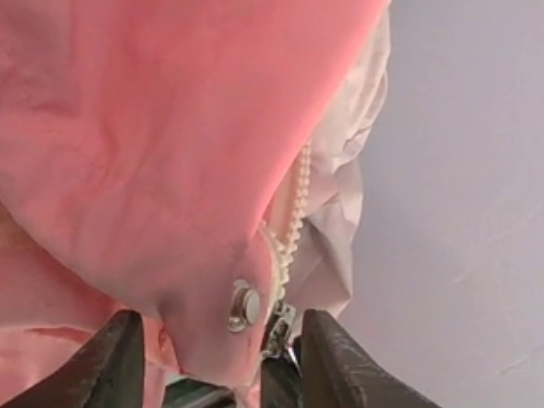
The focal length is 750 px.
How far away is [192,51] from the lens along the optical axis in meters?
0.152

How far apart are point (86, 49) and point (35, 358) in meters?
0.087

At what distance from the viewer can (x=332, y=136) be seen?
56.6 cm

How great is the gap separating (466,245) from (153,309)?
68.1 centimetres

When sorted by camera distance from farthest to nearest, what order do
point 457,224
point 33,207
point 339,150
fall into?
point 457,224 > point 339,150 > point 33,207

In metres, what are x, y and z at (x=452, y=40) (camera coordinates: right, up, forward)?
(0.190, 0.172, 0.812)

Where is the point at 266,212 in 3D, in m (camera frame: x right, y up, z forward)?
(-0.001, -0.002, 0.162)

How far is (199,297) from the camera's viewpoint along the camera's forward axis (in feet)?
0.481

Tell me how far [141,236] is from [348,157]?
49.6cm

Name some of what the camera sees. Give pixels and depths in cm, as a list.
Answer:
- snap [242,306]: 14.6 cm

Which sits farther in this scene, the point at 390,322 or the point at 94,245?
the point at 390,322

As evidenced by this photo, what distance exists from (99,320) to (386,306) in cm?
66.9

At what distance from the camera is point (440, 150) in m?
0.805

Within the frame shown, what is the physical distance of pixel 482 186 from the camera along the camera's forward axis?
2.604ft

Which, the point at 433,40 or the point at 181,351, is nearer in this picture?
the point at 181,351

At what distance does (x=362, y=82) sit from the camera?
612 millimetres

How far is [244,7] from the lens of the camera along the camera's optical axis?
15.2 centimetres

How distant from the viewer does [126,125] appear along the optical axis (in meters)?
0.154
